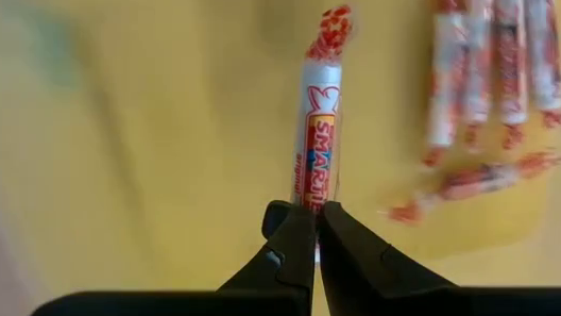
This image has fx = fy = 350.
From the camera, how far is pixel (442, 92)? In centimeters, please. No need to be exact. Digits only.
16

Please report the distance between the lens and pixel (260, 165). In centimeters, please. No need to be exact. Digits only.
18

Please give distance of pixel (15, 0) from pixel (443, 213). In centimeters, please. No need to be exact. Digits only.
23

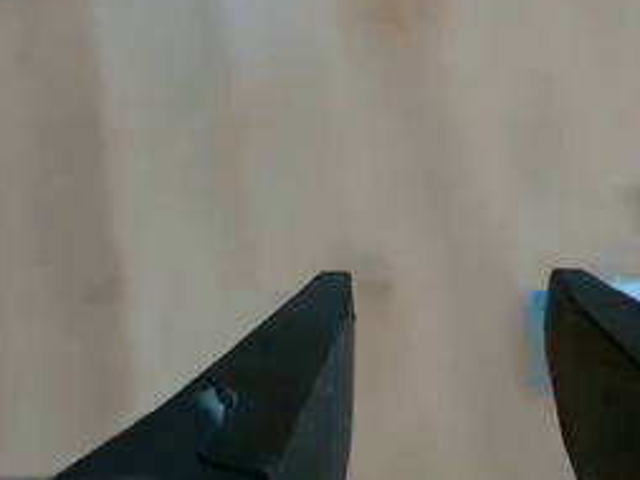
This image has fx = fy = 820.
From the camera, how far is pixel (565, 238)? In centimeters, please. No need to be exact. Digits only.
28

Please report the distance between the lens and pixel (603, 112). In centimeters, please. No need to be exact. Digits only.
29

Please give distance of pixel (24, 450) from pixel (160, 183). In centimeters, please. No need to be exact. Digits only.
10

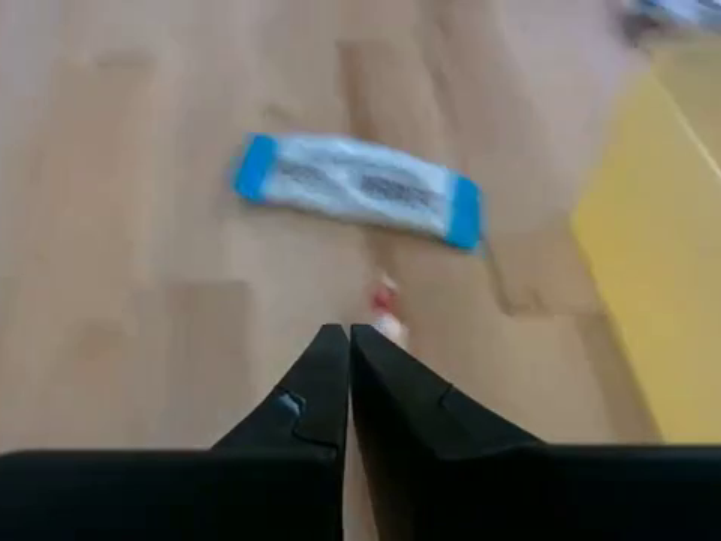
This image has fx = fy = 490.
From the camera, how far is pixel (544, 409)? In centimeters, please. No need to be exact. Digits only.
16

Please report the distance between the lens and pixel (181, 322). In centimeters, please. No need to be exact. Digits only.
16

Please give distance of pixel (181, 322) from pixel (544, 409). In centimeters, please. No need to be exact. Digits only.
12

